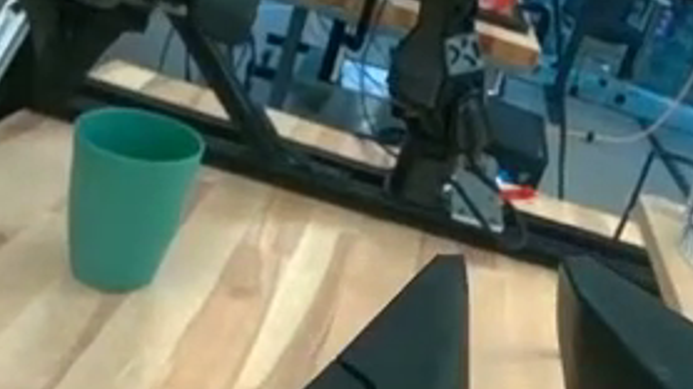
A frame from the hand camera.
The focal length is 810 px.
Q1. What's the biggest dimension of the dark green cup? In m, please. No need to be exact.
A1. 0.12

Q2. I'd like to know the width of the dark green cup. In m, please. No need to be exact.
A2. 0.07

